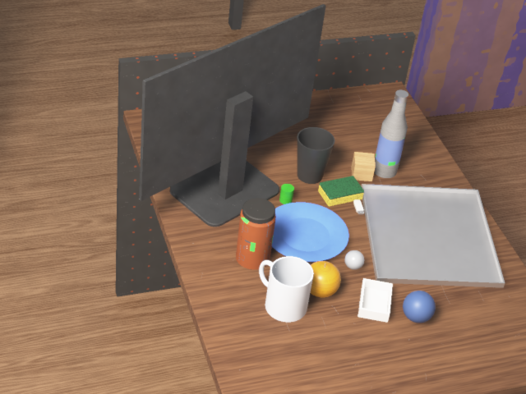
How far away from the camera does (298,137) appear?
100.01 inches

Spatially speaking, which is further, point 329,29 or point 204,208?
point 329,29

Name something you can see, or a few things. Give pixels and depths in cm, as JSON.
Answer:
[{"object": "sponge", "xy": [341, 190], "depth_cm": 253.4}, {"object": "jar", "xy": [256, 232], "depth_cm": 226.9}]

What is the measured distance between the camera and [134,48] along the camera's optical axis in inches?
162.88

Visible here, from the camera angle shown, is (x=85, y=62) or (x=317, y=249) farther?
(x=85, y=62)

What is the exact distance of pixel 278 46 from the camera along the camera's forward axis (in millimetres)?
2357

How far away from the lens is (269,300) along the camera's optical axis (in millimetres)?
2237

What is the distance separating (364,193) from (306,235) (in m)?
0.207

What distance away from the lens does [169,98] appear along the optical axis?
86.47 inches

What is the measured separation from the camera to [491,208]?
363.5 centimetres

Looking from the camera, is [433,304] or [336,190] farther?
[336,190]

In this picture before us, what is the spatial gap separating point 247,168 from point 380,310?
51.4 centimetres

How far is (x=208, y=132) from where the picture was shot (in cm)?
235.3

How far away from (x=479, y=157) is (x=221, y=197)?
1.600 m

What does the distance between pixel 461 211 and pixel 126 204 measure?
92.1 cm

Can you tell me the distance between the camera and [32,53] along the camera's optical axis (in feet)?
13.276

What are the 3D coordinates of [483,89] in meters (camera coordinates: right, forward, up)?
(0.809, 3.981, 0.393)

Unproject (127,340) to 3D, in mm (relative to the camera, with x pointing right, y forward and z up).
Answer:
(-380, 3049, -403)
